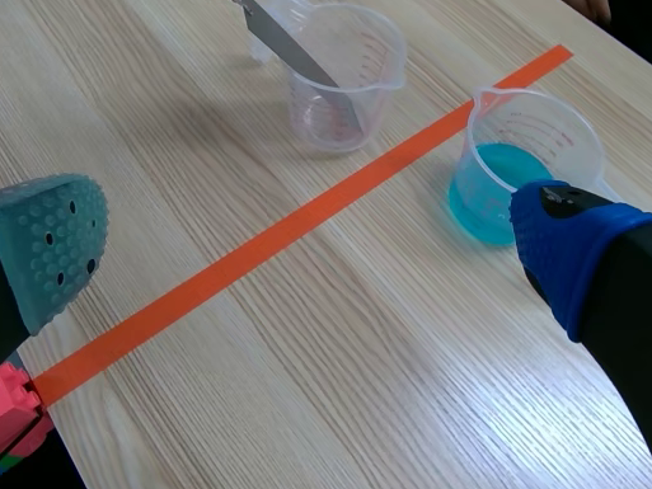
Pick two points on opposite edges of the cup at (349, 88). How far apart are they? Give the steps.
Real size ≈ 11.2 cm
Edges: (330, 3), (362, 145)
Size in pixels = √((362 − 330)² + (145 − 3)²) = 146 px
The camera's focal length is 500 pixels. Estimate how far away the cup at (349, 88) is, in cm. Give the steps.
Depth = focal length × real size ÷ size in pixels = 500 × 11.2 ÷ 146 = 38.4 cm
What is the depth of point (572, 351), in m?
0.344
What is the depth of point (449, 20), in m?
0.515
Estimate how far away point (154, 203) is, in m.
0.365
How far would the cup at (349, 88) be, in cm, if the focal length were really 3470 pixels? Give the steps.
Depth = focal length × real size ÷ size in pixels = 3470 × 11.2 ÷ 146 = 266.2 cm
